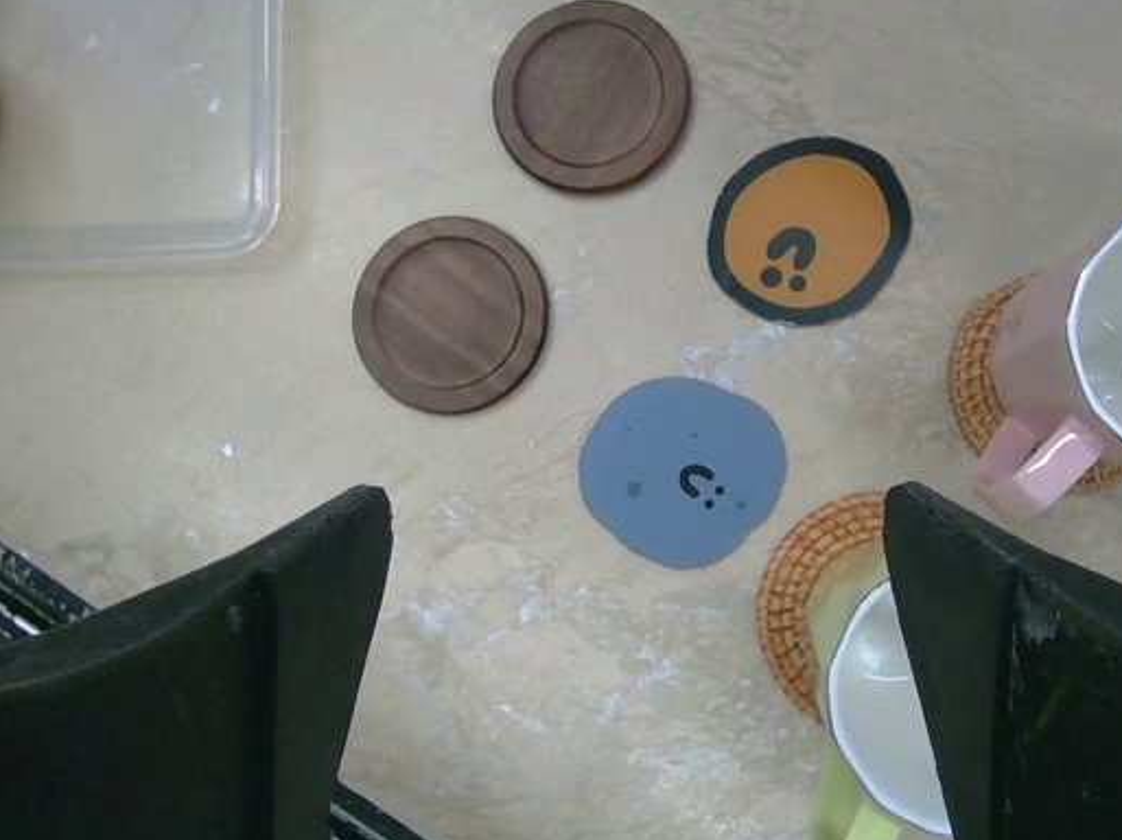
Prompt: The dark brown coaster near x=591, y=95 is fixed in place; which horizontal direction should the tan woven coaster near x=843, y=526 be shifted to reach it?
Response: left

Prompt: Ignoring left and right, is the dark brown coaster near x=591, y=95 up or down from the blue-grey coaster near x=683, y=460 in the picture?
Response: up

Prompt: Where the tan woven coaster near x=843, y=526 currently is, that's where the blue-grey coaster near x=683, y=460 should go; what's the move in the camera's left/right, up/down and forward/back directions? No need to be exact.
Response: right: 0.07 meters / down: 0.03 meters / back: 0.01 meters

